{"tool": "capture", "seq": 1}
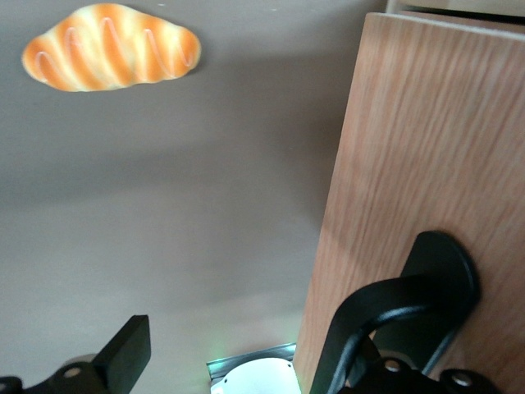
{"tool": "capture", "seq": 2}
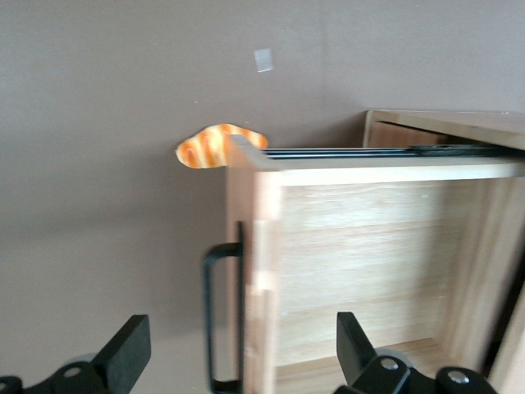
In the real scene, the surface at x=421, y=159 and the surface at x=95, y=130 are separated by 420 mm, point to point.
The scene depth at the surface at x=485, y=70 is 571 mm.
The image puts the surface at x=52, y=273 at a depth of 503 mm.
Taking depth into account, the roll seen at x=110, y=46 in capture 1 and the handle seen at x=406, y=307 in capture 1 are 265 mm apart.
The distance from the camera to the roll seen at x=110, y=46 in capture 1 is 243 mm.
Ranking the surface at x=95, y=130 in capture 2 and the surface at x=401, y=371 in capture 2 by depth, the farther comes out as the surface at x=95, y=130 in capture 2.
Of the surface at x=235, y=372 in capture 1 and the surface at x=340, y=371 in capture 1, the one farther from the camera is the surface at x=235, y=372 in capture 1.
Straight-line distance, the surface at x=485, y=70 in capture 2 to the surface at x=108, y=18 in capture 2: 621 mm.
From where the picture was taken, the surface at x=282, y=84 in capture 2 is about 490 mm away.
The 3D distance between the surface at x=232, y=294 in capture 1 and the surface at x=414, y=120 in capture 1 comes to 411 mm.
